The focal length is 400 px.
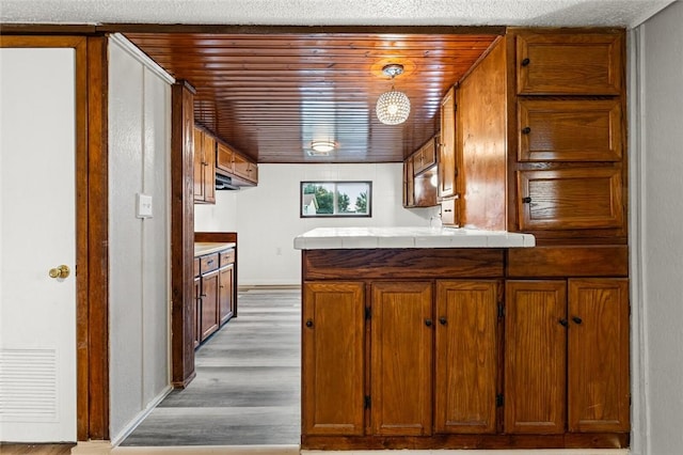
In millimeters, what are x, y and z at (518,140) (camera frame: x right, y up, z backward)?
(837, 412, -1885)

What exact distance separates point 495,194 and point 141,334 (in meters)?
2.01

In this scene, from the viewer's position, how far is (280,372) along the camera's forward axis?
2762mm

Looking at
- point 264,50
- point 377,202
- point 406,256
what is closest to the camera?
point 406,256

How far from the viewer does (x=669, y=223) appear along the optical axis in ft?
5.43

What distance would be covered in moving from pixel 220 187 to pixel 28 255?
3.50 meters

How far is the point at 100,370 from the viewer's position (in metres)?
1.82

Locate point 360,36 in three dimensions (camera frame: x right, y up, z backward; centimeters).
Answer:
(9, 93, -194)

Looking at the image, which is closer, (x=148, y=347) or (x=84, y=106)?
(x=84, y=106)

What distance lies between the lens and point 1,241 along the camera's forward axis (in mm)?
1812

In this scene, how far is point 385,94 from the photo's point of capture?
2443 mm

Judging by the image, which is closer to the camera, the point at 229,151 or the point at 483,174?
the point at 483,174

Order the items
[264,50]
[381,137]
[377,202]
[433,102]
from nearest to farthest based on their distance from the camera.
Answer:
[264,50]
[433,102]
[381,137]
[377,202]

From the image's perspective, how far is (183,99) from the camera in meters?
2.52

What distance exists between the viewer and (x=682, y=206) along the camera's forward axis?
158 cm

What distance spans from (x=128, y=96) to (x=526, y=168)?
78.2 inches

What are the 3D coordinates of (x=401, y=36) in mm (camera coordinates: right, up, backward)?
(296, 934, -1951)

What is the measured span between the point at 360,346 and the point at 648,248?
1352mm

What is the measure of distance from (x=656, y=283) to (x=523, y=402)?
0.77 m

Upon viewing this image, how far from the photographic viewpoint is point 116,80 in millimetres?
1901

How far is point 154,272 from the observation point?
2.28 metres

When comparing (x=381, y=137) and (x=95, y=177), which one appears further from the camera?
(x=381, y=137)

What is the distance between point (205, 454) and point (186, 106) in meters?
2.00
